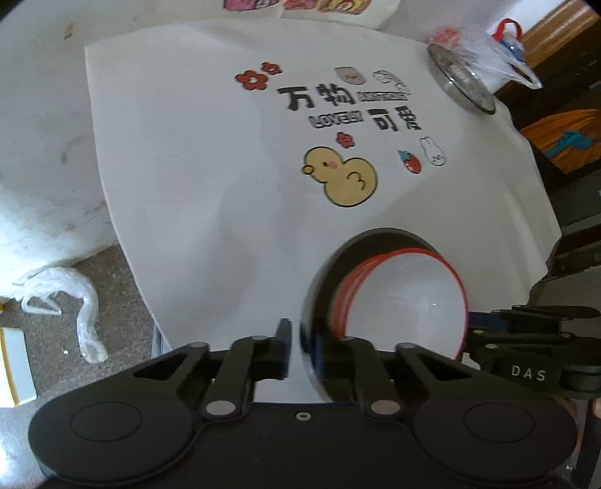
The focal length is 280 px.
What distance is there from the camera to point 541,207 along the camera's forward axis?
40.9 centimetres

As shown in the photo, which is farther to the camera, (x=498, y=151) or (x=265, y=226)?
(x=498, y=151)

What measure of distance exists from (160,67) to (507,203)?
1.578 feet

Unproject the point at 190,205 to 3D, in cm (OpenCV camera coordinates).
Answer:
(-7.7, -3.7, 17.9)

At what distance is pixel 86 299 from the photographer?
0.594 meters

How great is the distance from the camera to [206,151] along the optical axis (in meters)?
0.192

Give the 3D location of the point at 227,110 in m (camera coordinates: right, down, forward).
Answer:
(-0.064, -0.126, 0.208)

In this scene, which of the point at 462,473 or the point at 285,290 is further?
the point at 285,290

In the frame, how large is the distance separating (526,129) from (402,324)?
40.75 inches

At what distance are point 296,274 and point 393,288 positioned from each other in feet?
0.230

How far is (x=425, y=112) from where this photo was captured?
1.037 ft

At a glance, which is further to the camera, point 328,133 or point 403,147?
point 403,147

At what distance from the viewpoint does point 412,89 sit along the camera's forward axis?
1.059ft

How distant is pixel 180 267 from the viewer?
0.167m

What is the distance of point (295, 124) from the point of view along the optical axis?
22.8 centimetres

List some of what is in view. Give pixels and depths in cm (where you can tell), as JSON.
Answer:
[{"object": "dark bowl", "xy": [313, 285]}, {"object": "shallow clear glass dish", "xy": [462, 78]}, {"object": "crumpled plastic bag", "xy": [88, 303], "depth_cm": 59.4}]

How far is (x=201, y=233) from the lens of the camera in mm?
177

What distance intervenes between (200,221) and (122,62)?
197mm
